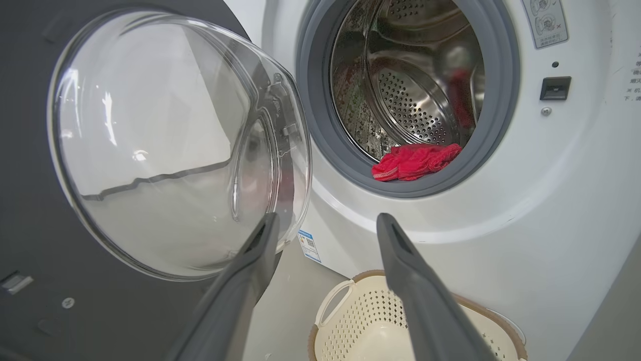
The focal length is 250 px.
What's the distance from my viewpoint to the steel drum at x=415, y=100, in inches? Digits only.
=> 27.0
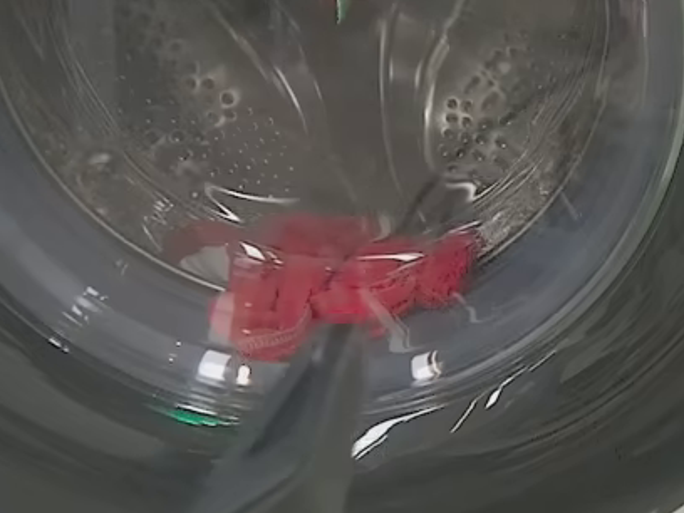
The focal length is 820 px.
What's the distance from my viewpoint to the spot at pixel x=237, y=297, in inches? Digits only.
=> 17.2
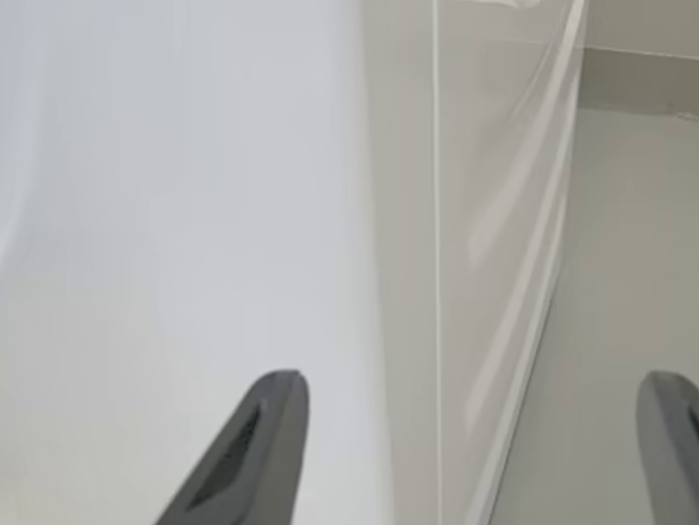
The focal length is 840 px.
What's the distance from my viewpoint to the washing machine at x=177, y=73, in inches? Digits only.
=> 7.6
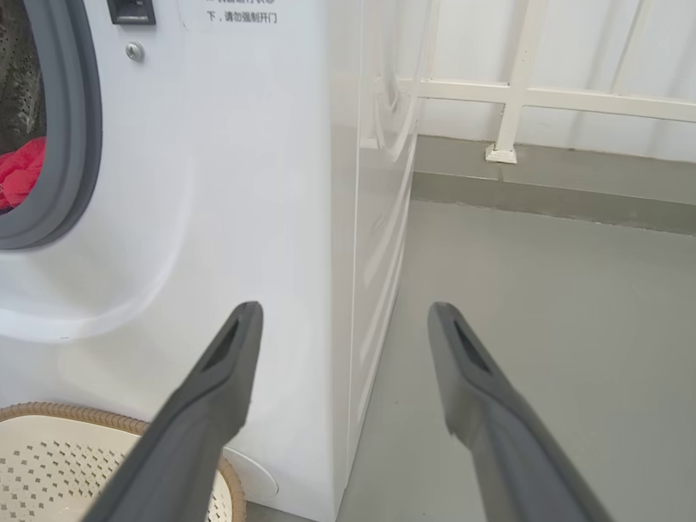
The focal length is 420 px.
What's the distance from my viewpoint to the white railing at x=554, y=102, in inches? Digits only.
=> 40.1
